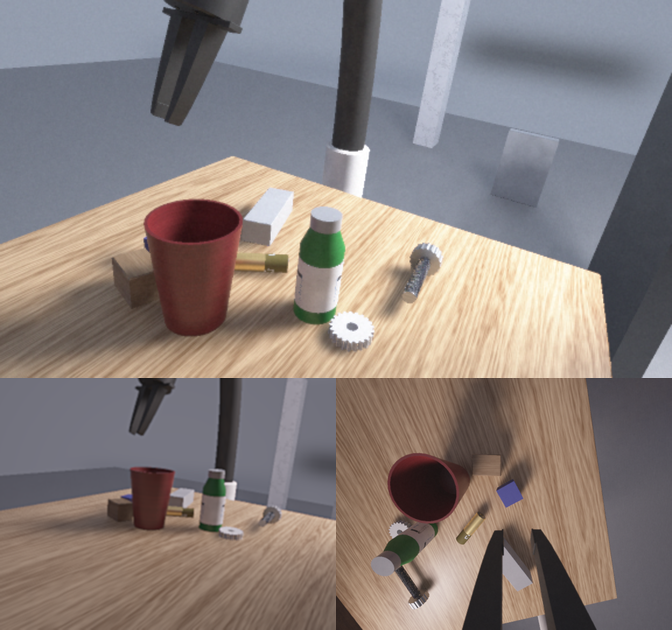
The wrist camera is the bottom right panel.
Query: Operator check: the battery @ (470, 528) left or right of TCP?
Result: left
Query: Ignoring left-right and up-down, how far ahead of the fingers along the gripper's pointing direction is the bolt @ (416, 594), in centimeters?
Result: 5.3 centimeters
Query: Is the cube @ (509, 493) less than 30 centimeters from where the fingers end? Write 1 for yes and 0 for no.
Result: 1
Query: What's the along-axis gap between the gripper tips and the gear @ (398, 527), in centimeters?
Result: 12.1 centimeters
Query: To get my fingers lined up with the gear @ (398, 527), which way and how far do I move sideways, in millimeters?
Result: left by 217 millimeters
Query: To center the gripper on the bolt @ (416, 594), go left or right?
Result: left
